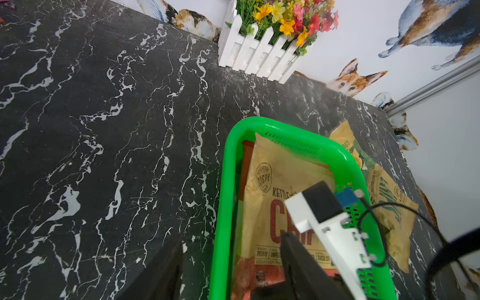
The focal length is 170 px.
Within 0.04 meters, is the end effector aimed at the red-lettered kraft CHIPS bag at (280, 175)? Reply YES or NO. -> NO
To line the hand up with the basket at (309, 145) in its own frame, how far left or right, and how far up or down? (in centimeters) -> right 13.8 centimeters / down 5.1 centimeters
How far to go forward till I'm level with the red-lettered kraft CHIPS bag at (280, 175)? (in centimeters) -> 15.6 centimeters
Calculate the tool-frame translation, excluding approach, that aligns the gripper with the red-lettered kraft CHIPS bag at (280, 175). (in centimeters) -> right 7.3 centimeters / down 7.1 centimeters
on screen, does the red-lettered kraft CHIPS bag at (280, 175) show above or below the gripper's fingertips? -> above
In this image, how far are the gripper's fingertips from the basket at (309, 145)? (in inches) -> 10.3 inches
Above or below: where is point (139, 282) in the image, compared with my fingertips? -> below
